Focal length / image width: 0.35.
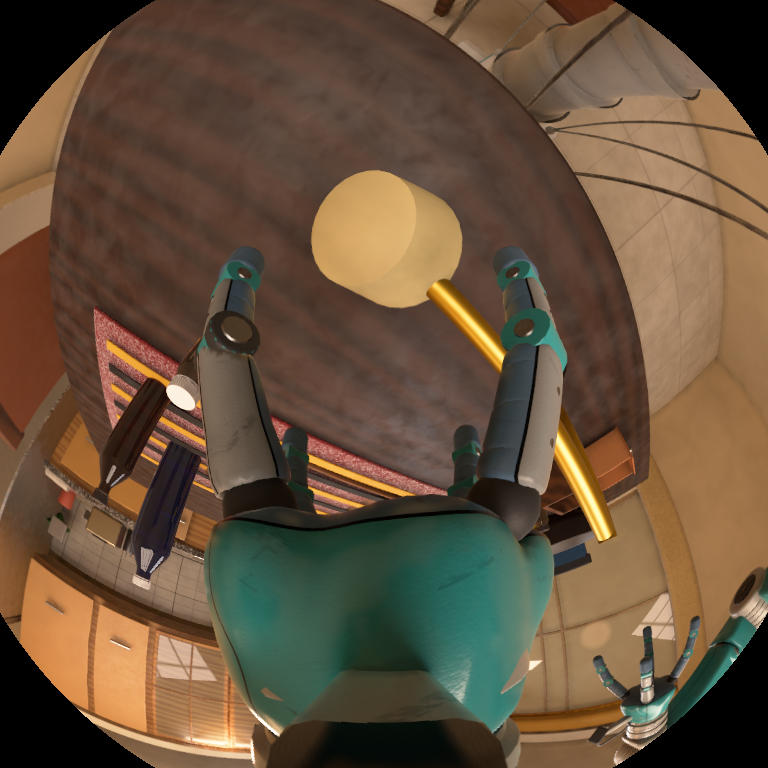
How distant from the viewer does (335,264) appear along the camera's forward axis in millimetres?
137

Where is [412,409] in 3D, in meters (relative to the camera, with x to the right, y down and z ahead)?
(0.040, 0.035, 0.373)

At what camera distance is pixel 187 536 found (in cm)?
130.4

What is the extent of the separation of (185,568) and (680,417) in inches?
185.28

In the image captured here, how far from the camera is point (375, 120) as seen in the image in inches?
5.58

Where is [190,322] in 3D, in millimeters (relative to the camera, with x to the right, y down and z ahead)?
(-239, -76, 267)

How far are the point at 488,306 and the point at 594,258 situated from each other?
0.144 metres

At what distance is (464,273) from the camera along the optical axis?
23.9cm

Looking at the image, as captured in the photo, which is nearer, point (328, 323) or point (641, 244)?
point (328, 323)

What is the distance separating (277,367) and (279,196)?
0.662 feet

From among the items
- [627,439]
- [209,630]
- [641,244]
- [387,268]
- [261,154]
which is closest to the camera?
[387,268]

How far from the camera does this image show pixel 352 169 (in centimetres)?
17.3

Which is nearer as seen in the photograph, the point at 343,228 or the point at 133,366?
the point at 343,228

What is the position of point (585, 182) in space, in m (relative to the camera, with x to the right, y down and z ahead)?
(0.821, -0.821, 0.655)

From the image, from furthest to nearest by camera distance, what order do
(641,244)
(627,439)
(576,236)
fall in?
(641,244) → (627,439) → (576,236)

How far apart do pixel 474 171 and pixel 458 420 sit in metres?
0.324

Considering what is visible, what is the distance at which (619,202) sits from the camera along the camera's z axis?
66.8 cm

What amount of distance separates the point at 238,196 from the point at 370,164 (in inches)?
4.81

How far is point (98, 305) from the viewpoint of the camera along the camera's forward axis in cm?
22.8

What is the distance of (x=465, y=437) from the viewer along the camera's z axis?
5.81 inches

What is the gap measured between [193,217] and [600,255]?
1.411ft

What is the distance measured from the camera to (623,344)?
28.5 centimetres
